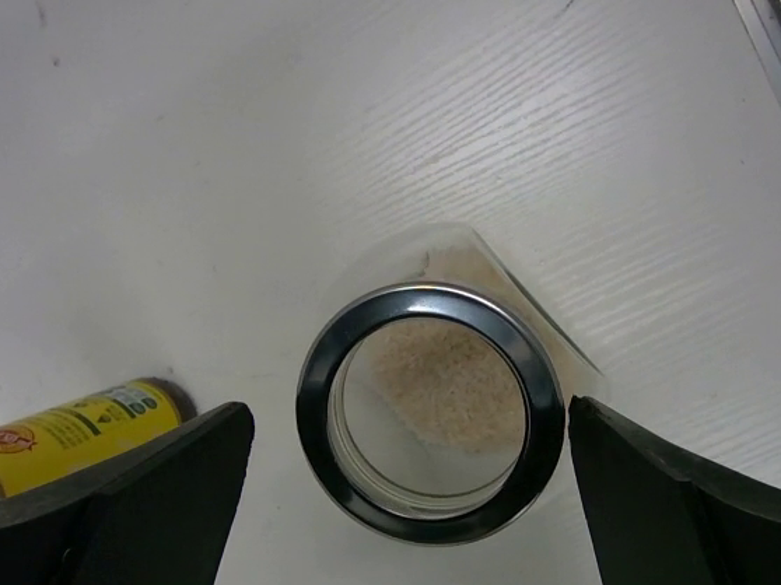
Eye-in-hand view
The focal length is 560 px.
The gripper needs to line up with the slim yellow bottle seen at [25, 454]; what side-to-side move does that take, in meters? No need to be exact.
left: 0.13
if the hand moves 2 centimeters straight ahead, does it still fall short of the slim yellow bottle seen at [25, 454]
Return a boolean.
false
